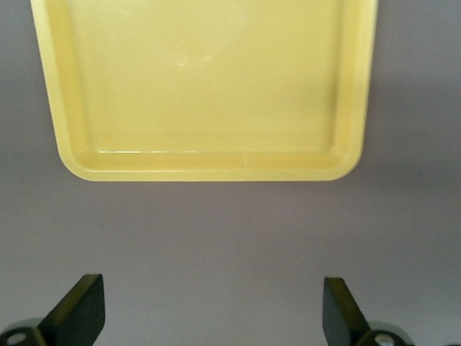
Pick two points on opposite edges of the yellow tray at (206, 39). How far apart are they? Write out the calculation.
Actual size ≈ 33.2 cm
Edge pixels: (40, 47), (371, 47)
Apparent size = 371 - 40 = 331 px
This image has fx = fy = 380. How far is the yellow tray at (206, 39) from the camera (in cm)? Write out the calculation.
Distance from the camera = focal length · actual size / apparent size = 380 · 33.2 / 331 = 38.1 cm
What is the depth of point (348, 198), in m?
0.457
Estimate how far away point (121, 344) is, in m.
0.541
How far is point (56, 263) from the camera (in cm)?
49.6
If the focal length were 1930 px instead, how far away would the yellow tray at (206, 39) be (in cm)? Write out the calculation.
Distance from the camera = focal length · actual size / apparent size = 1930 · 33.2 / 331 = 193.6 cm
